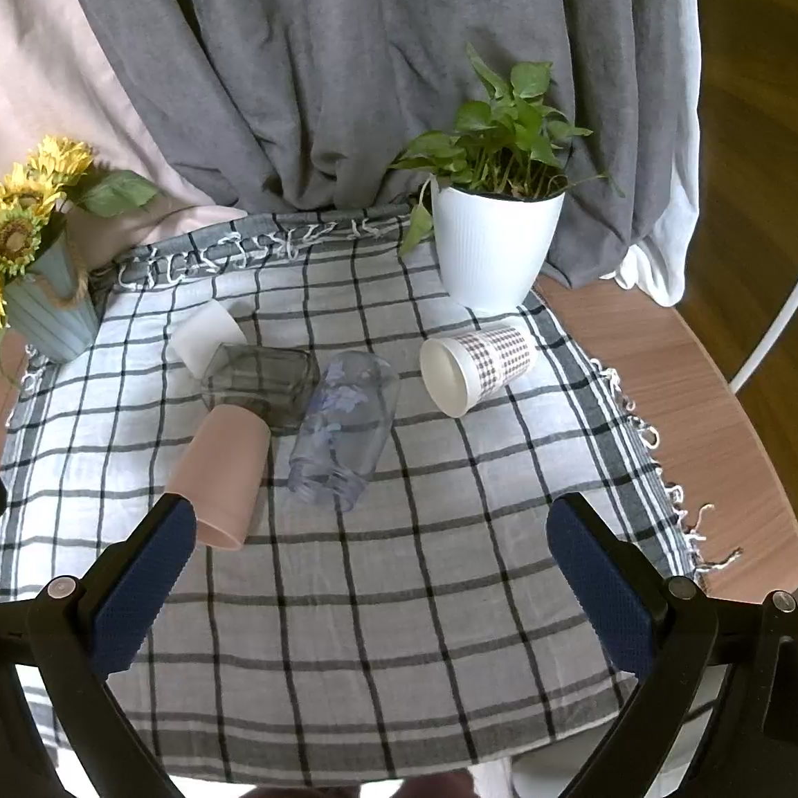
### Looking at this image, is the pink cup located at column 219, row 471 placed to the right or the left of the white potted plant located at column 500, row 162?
left

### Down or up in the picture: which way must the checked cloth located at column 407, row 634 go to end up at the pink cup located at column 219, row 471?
up

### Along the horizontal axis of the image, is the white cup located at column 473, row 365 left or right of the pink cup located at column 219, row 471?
right

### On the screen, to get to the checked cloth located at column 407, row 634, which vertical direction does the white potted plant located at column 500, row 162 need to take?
down

